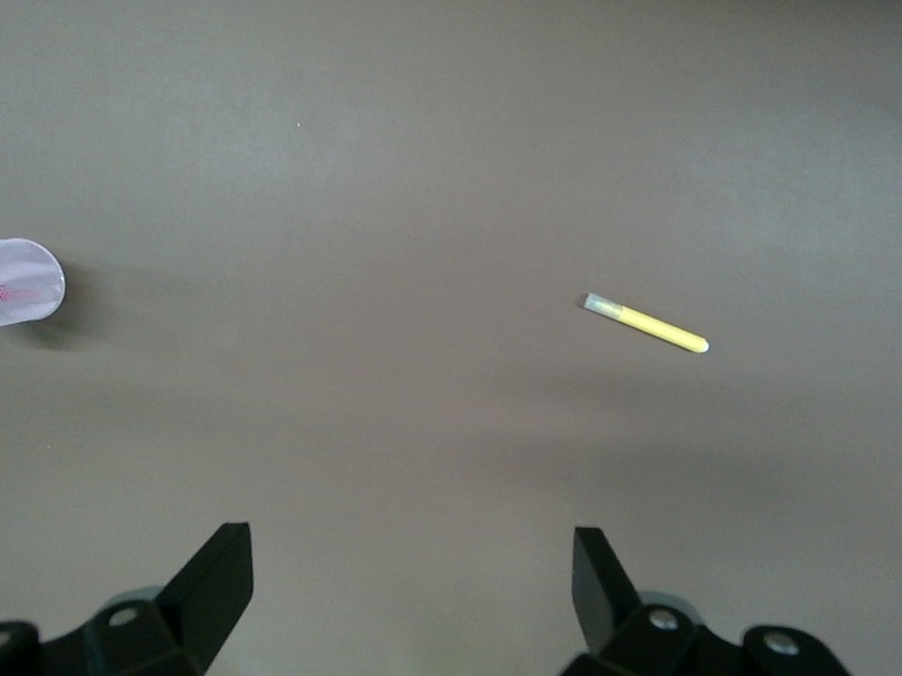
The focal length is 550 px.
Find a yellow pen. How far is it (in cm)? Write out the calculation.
Location: (596, 303)
Edge pixels: (585, 299), (707, 348)
Apparent size = √((707 − 585)² + (348 − 299)²) = 131 px
Actual size ≈ 13.7 cm
Distance = focal length × actual size ÷ apparent size = 550 × 13.7 ÷ 131 = 57.5 cm
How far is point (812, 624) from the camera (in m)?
0.621
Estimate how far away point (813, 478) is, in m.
0.587
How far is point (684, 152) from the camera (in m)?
0.524
